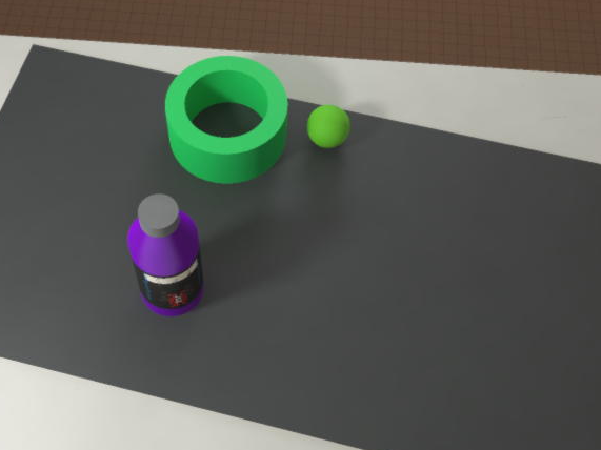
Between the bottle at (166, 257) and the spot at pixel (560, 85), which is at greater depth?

the spot at pixel (560, 85)

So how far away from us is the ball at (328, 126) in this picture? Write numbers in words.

thirty-two inches

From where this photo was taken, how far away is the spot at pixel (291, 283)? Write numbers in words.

thirty inches

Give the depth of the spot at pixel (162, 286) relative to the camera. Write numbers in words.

twenty-eight inches

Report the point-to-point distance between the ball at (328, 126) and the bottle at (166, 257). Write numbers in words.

nine inches

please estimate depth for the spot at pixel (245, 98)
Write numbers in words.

thirty-four inches

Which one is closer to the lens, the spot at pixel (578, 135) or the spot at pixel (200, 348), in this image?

the spot at pixel (200, 348)

